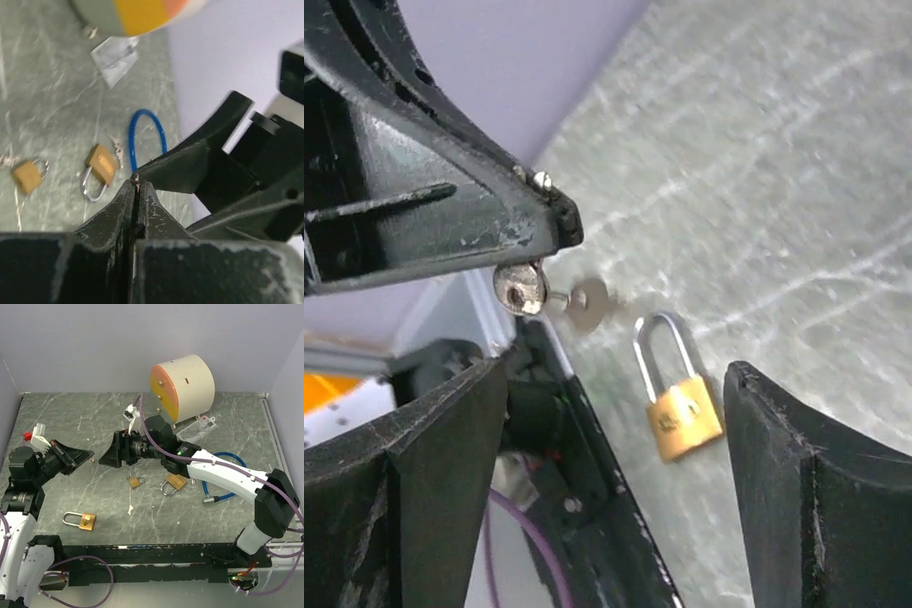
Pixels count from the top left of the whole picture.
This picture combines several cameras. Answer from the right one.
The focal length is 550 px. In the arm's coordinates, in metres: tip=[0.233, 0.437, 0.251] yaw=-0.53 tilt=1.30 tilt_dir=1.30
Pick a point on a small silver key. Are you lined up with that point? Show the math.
Small silver key: pixel (521, 288)
Where the gripper would land if it went straight down: (902, 431)
Error right in the picture ≈ -0.026 m
Error up in the picture ≈ 0.027 m
Picture right, in the arm's axes = (cos(yaw), sin(yaw)) = (cos(-0.53), sin(-0.53)) = (0.863, -0.506)
Picture up, in the arm's axes = (-sin(yaw), cos(yaw)) = (0.506, 0.863)
Move = error right × picture right + error up × picture up = -0.026 × (0.863, -0.506) + 0.027 × (0.506, 0.863) = (-0.009, 0.036) m
New position = tip + move = (0.233, 0.437) + (-0.009, 0.036) = (0.224, 0.473) m
Distance to move = √((-0.009)² + 0.036²) = 0.037 m
Lined up (within 0.02 m)? 0.037 ≥ 0.02, so no
